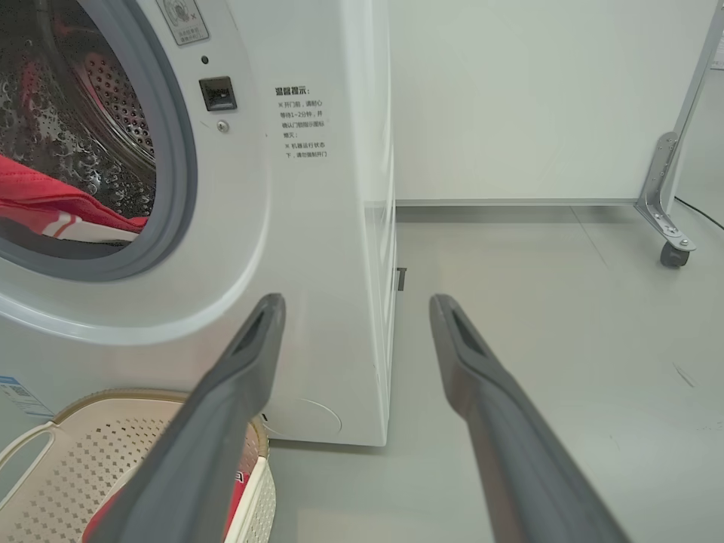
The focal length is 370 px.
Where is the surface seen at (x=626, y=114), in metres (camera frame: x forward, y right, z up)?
(0.764, 0.518, 0.308)

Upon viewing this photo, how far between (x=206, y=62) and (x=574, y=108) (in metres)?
0.766

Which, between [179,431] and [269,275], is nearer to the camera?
[179,431]

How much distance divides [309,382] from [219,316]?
12.2cm

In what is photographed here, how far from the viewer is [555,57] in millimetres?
726

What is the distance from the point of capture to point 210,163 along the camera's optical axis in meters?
0.274

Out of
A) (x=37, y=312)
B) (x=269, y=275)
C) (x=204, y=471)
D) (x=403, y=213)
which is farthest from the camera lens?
(x=403, y=213)

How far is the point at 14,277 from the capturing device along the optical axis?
1.171 ft

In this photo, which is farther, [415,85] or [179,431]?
[415,85]

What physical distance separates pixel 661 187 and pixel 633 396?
53.3 centimetres

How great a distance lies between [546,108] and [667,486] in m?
0.677

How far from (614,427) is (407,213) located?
0.696m

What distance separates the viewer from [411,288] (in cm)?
76.4

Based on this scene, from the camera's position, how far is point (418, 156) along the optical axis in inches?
33.76

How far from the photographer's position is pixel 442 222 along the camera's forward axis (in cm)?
98.3

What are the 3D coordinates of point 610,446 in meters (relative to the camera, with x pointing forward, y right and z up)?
(0.461, 0.316, -0.223)

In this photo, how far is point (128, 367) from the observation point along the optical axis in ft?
1.298

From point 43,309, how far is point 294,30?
1.279ft

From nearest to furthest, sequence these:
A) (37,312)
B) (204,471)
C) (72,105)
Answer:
(204,471) → (37,312) → (72,105)

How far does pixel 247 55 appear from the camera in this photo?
21.8cm

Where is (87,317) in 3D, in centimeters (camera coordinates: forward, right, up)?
(37.5, -29.5, -4.8)

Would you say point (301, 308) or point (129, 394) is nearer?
point (301, 308)

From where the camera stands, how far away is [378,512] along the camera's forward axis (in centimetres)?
41.7
